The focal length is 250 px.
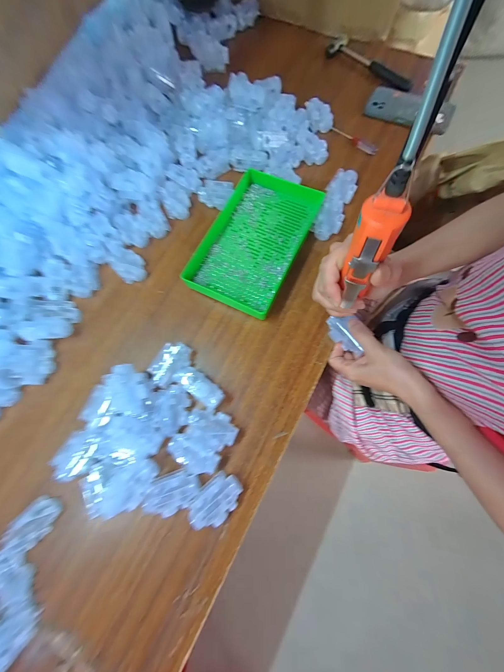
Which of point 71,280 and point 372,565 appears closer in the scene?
point 71,280

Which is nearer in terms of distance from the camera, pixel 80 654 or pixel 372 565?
pixel 80 654

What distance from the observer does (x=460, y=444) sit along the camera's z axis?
11.00 inches

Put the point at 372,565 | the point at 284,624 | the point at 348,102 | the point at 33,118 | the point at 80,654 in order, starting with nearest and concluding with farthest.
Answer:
1. the point at 80,654
2. the point at 33,118
3. the point at 348,102
4. the point at 284,624
5. the point at 372,565

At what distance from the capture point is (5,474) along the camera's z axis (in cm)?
35.7

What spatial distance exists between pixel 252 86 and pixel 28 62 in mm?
407

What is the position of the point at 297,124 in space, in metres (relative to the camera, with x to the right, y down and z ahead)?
(0.089, -0.410, 0.483)

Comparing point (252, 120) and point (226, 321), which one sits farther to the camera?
point (252, 120)

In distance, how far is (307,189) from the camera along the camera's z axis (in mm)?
423

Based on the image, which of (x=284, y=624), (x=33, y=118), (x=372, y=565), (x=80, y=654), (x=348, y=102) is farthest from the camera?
(x=372, y=565)

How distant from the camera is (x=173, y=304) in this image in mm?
422

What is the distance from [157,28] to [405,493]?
5.291ft

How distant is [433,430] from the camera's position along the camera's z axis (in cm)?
29.5

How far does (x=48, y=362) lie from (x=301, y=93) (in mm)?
766

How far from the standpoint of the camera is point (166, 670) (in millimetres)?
289

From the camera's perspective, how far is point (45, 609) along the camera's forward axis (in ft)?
1.02

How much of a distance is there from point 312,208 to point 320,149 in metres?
0.12

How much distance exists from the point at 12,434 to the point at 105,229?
352mm

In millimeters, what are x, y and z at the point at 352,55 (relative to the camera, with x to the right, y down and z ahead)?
(217, -605, 536)

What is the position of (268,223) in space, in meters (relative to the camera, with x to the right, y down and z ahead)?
(0.030, -0.198, 0.440)

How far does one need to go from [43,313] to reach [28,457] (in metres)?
0.22

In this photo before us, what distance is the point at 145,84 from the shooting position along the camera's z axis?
0.48m

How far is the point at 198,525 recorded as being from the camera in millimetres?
310
